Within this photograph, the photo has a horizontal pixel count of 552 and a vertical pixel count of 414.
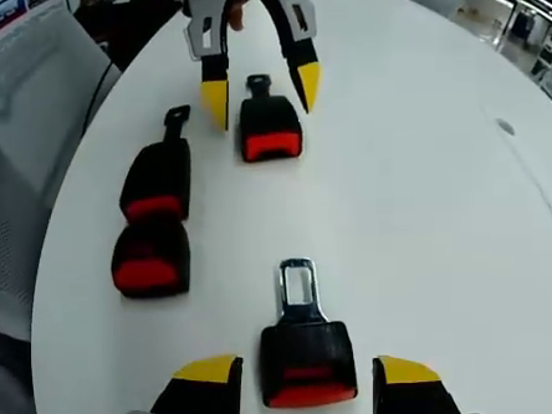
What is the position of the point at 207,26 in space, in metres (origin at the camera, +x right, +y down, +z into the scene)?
(-0.060, -0.152, 0.178)

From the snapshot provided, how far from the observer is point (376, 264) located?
17.6 cm

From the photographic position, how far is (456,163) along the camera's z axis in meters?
0.24

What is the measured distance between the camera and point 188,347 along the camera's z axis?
146 mm

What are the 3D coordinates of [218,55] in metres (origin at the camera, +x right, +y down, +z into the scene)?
(-0.049, -0.126, 0.189)

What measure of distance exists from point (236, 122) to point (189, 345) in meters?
0.21

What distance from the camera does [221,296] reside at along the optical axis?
16.5 cm

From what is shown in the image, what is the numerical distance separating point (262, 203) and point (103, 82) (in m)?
0.39

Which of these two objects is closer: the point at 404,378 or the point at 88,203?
the point at 404,378

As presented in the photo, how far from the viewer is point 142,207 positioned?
0.17 m

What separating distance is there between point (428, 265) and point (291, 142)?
148 mm

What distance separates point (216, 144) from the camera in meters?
0.25

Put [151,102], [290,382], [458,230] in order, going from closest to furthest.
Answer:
[290,382] < [458,230] < [151,102]

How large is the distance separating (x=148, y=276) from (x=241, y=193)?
9.9 centimetres

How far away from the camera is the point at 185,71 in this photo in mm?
347

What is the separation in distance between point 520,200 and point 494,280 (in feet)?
0.44

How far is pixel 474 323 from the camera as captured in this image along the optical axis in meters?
0.14

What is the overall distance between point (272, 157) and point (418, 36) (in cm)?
61.4

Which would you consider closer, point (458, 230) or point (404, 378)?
point (404, 378)

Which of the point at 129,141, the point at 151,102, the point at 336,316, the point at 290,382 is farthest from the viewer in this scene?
the point at 151,102

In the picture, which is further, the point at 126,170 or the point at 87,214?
the point at 126,170

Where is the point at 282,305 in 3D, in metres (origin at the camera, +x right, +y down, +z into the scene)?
(0.004, 0.062, 0.159)

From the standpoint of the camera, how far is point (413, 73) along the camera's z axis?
13.99 inches
